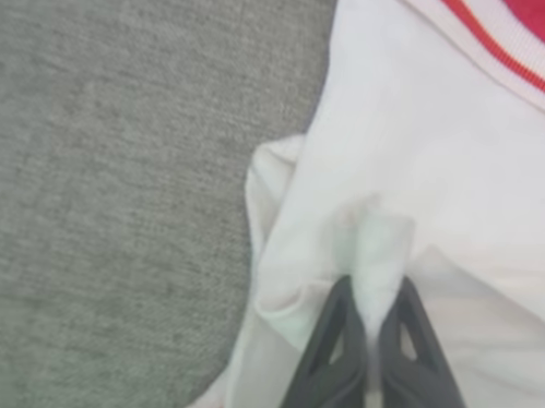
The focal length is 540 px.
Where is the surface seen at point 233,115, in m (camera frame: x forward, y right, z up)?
(0.129, -0.008, 0.020)

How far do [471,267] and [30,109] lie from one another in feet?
0.325

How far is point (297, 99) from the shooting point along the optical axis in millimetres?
133

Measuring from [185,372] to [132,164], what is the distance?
0.045 metres

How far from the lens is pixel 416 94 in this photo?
13.3 centimetres

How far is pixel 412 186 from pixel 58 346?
0.267 ft

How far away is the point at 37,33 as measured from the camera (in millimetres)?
128

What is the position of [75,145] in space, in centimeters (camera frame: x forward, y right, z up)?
(12.2, -3.9, 1.2)

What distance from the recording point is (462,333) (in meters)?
0.116

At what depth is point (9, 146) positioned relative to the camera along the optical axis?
121 millimetres

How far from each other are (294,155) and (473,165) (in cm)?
4.5

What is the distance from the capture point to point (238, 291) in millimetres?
119

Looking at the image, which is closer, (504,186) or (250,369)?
(250,369)

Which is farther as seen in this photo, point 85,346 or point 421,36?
point 421,36

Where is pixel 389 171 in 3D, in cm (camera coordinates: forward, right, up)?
(12.5, 2.7, 0.8)

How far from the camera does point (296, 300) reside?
0.367 ft

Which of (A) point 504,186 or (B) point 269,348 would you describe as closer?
(B) point 269,348

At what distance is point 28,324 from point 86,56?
2.25 inches

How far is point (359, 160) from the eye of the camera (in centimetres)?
12.5

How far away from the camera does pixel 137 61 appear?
13.0 cm

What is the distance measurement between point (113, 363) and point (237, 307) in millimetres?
26
